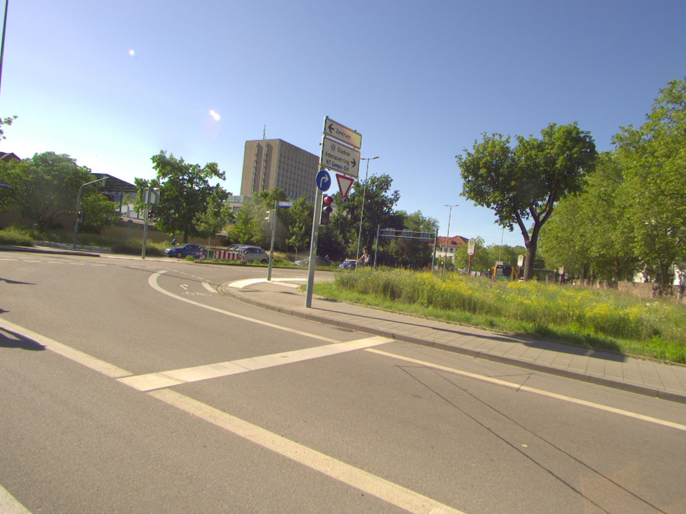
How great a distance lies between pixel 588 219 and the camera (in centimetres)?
4425

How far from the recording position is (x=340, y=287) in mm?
16443

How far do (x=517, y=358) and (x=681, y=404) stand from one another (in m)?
2.65

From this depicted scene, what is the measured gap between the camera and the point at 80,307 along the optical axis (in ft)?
28.7

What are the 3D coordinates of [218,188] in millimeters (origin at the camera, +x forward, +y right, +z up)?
(56112, -16263, 8556)

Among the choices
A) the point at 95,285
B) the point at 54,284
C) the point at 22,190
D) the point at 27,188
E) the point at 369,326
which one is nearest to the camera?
the point at 369,326

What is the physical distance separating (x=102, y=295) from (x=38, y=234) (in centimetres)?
3982

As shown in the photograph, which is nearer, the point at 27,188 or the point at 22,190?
the point at 22,190

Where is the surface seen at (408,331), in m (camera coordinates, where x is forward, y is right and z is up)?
(10.10, 1.59, -1.73)

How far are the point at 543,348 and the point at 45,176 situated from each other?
4405 centimetres

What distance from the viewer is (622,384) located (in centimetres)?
717

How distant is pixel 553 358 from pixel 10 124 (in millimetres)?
70605

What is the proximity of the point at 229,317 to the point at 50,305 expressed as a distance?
134 inches

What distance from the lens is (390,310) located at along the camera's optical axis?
13.0m

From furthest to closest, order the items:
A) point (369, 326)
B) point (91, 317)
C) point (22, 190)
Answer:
point (22, 190)
point (369, 326)
point (91, 317)

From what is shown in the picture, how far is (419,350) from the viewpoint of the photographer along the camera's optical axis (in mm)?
8583

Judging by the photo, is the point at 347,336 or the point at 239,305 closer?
the point at 347,336

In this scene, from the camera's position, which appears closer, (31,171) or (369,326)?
(369,326)

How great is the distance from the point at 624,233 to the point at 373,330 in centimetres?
3681

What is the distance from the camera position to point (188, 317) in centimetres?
922

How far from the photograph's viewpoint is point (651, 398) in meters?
6.79

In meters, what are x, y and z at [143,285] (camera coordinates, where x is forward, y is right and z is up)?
(13.94, -6.46, -0.88)

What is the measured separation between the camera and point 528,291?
52.2ft
